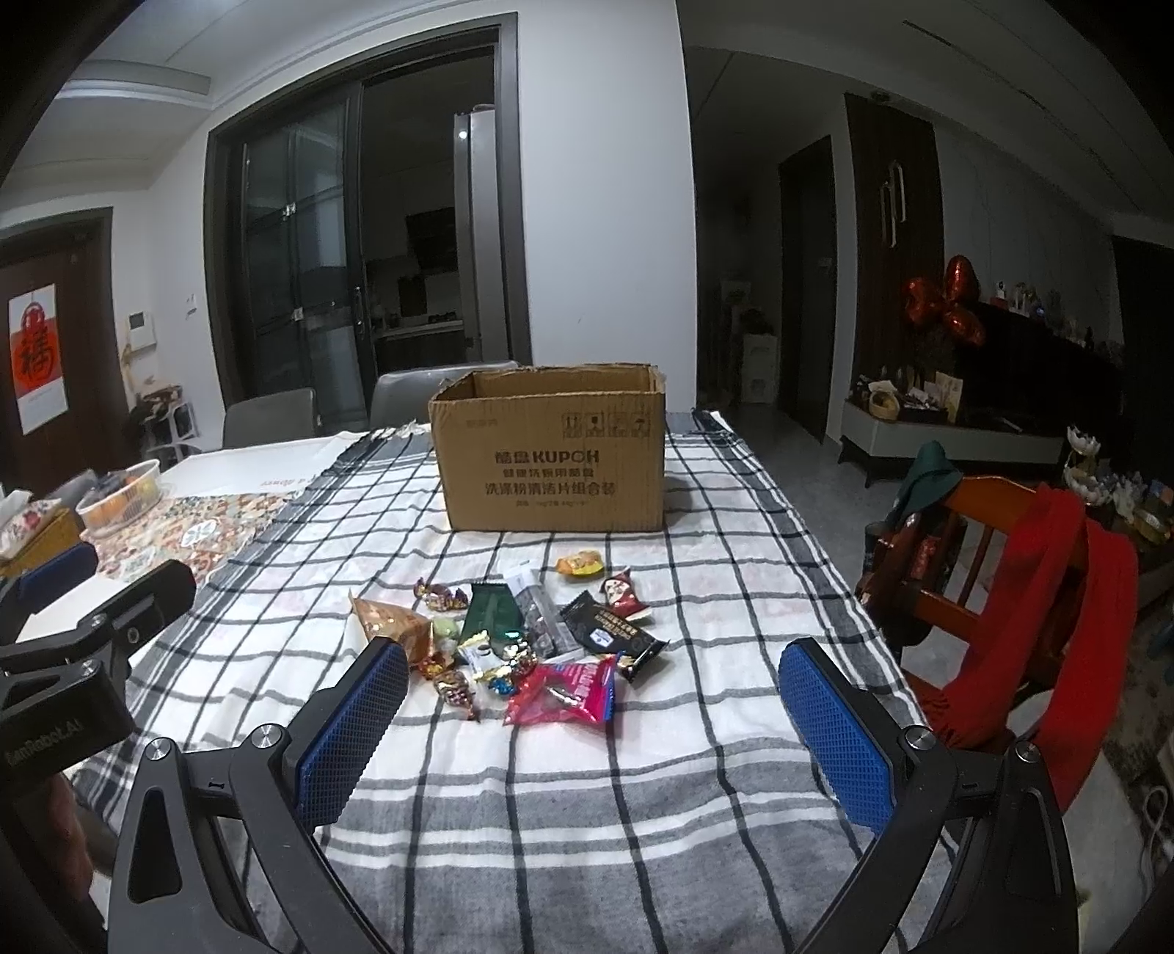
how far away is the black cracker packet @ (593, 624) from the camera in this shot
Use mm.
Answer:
337 millimeters
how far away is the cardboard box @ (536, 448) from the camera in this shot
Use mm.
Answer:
434 millimeters
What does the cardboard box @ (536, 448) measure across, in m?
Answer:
0.228 meters
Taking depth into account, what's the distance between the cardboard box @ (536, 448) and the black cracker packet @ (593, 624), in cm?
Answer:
18.3 centimeters
